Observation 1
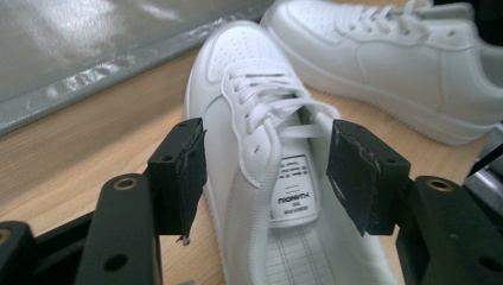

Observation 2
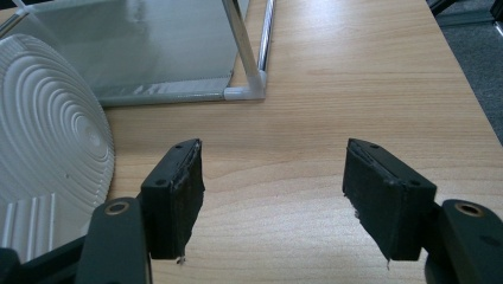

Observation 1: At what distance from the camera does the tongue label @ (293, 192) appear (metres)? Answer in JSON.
{"estimate_m": 0.170}
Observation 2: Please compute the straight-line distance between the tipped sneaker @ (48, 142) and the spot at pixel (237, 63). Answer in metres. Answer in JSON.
{"estimate_m": 0.173}
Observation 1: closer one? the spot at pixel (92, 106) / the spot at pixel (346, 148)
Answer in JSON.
{"estimate": "spot at pixel (346, 148)"}
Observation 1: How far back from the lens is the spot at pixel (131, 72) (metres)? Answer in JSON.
{"estimate_m": 0.252}
